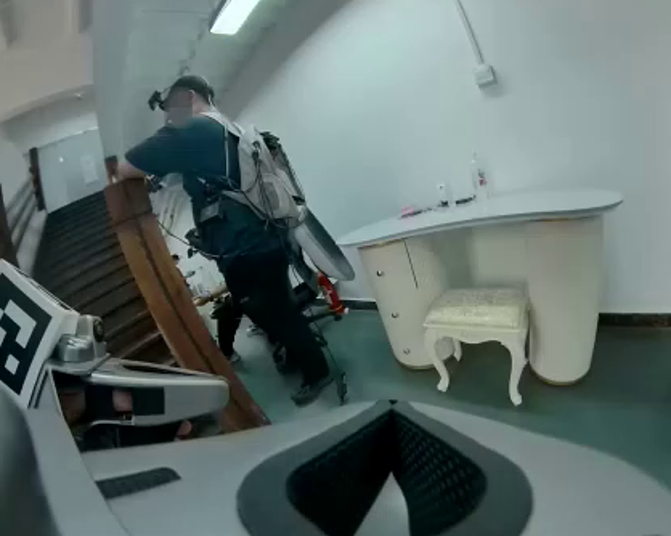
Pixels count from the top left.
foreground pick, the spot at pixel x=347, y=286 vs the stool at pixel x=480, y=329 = the stool at pixel x=480, y=329
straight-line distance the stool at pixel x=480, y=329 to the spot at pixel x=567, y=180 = 76.6 cm
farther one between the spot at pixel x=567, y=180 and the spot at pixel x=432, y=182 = the spot at pixel x=432, y=182
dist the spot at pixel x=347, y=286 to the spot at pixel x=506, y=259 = 140.1 cm
